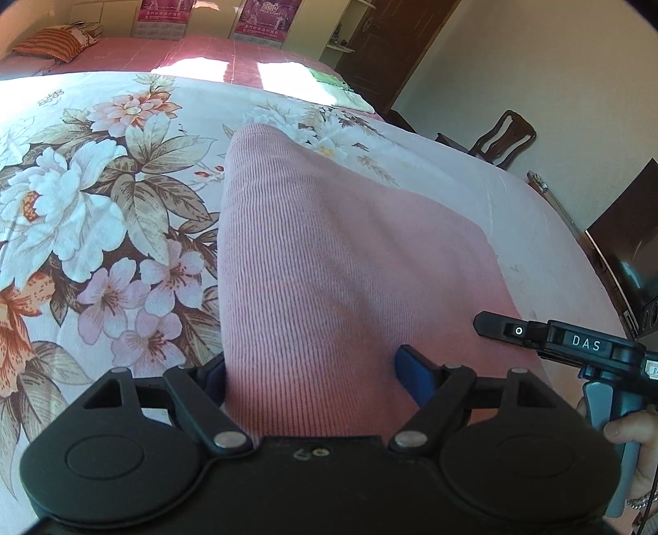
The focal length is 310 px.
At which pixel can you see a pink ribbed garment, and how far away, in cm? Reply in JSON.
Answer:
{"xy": [329, 264], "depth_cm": 14.2}

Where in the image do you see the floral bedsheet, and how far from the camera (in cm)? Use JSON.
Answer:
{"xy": [103, 206], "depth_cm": 16.2}

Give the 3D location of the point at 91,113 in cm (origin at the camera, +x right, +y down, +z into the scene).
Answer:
(-22.4, -16.2, 20.0)

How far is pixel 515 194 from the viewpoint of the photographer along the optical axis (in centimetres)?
53.1

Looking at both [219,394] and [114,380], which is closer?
[114,380]

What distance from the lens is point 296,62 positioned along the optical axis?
4.428ft

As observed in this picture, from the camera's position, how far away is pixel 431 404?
0.245 feet

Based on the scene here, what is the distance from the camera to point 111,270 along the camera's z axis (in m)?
0.143

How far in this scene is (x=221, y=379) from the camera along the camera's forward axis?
10.6cm

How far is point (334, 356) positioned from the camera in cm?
11.7

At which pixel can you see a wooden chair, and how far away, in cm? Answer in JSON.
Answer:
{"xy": [506, 136], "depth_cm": 190.5}

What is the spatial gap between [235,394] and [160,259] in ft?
0.321

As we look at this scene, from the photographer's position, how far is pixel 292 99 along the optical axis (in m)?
0.350

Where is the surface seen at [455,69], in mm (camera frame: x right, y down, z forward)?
(1299, -2057, 2258)

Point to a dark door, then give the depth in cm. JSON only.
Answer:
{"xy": [395, 45], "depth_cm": 233.3}

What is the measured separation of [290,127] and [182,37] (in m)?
2.130

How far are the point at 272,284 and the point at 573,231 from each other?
82.93 inches

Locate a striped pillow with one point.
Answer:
(54,41)

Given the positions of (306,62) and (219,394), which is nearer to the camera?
(219,394)

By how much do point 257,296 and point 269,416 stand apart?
47 mm

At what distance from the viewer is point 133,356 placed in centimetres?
12.3

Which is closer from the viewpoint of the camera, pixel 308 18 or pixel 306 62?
pixel 306 62

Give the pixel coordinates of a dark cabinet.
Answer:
[629,247]
